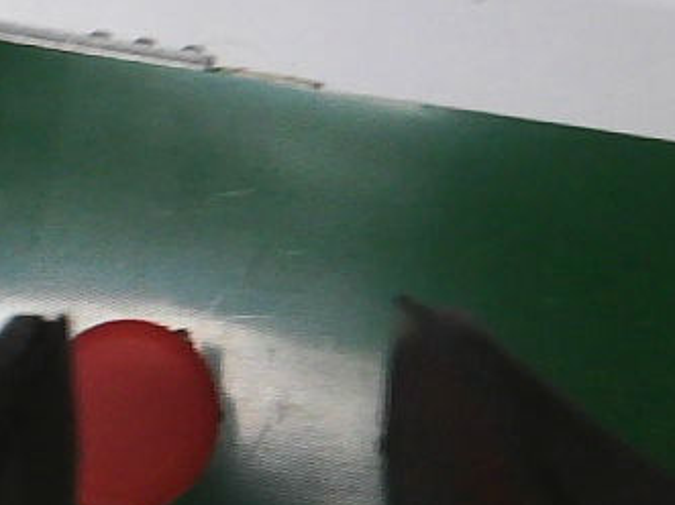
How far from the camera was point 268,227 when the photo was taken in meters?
0.281

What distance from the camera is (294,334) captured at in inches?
11.04

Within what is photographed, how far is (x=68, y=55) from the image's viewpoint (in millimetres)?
274

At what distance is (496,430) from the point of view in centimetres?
9.2

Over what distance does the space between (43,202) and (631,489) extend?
0.215 meters

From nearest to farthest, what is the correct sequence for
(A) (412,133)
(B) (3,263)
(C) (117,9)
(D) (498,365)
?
(D) (498,365), (B) (3,263), (A) (412,133), (C) (117,9)

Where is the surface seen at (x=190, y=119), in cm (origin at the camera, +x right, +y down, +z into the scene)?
(-4.1, -3.8, 27.9)

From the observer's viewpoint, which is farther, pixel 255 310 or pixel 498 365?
pixel 255 310

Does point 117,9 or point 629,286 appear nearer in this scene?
point 629,286

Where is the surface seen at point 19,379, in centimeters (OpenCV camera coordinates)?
(-3.2, 1.3, 9.9)

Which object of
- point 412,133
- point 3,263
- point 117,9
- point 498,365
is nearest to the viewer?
point 498,365

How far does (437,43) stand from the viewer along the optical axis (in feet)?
1.206

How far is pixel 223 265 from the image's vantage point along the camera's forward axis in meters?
0.278

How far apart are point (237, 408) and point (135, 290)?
4.2 cm

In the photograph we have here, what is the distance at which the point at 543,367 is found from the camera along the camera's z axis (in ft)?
0.960

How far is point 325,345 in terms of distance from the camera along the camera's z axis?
0.282 meters

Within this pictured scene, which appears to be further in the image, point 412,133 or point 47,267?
point 412,133

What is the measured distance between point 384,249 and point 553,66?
129mm

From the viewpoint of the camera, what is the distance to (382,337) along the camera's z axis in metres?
0.285

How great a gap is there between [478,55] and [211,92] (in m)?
0.127

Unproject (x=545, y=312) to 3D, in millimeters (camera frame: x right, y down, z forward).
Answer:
(58, 16, 294)

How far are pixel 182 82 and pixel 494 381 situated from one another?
0.645 ft

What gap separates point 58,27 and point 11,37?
0.074 metres
